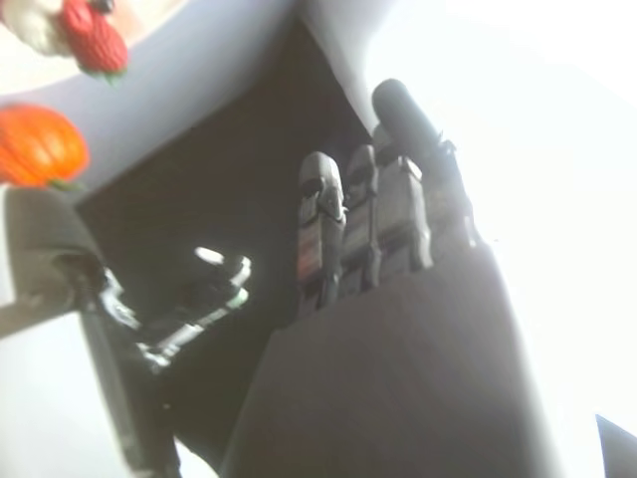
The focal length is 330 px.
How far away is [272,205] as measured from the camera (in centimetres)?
65.3

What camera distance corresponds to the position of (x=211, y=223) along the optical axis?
0.64m

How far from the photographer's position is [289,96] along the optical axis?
57.4 centimetres

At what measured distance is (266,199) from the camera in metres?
0.65

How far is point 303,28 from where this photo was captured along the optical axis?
0.50m
